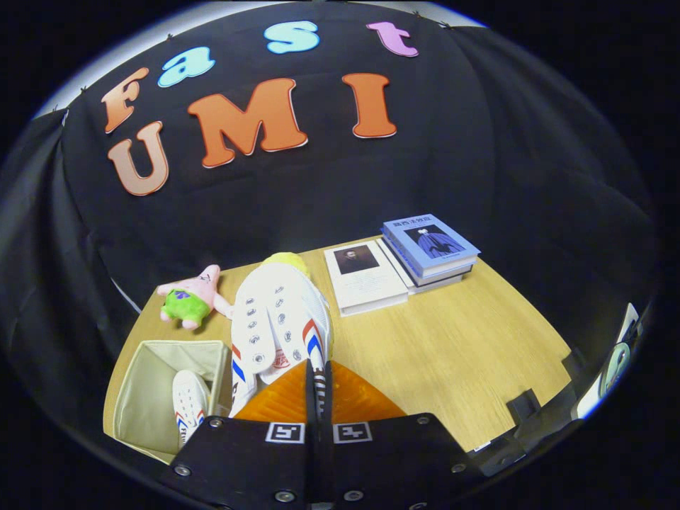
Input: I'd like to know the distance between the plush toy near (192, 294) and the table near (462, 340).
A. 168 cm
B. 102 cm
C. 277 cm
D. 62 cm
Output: D
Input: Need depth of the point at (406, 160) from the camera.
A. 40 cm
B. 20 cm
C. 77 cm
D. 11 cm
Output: C
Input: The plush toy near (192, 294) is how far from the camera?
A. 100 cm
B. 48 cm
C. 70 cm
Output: B
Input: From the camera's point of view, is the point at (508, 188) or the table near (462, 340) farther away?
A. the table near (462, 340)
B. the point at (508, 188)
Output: B
